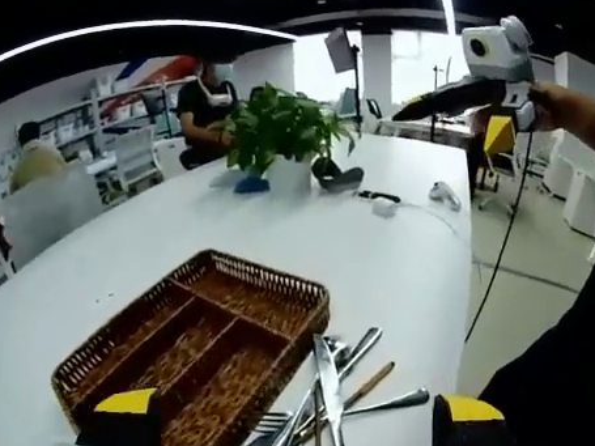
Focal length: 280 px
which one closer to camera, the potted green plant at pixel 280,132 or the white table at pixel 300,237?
Should be the white table.
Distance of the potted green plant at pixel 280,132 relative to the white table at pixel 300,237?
Just about 28.5 centimeters.
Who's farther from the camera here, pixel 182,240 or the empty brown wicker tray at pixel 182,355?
Pixel 182,240, by depth.
